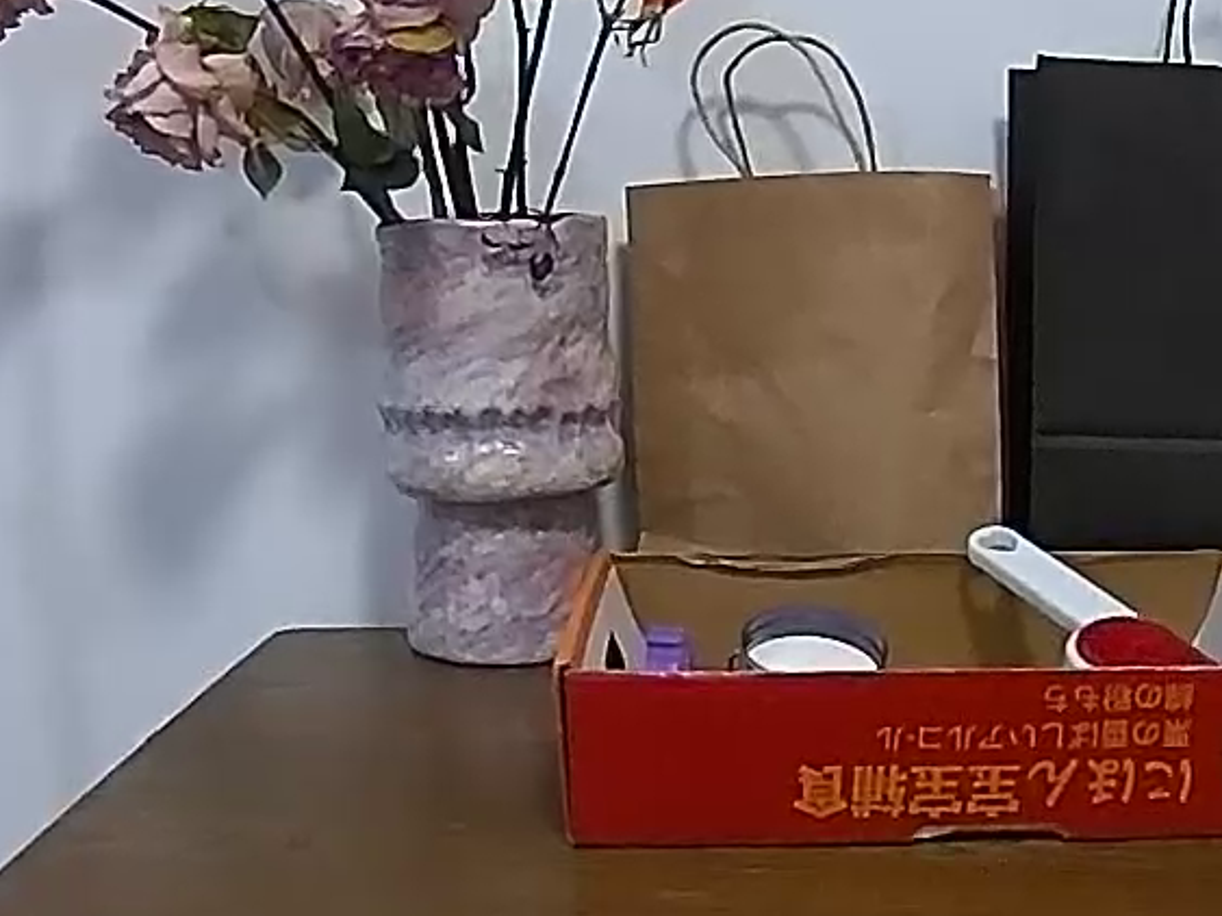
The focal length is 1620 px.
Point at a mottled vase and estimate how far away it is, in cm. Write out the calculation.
Location: (502, 344)
Opposite edges: (390, 443), (620, 437)
Size in pixels = sqrt((620 - 390)^2 + (443 - 437)^2) = 230 px
Actual size: about 12.4 cm
Depth = focal length * actual size / size in pixels = 1620 * 12.4 / 230 = 87.3 cm
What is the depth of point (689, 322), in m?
0.903
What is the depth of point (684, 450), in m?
0.912
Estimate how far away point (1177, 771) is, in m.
0.607
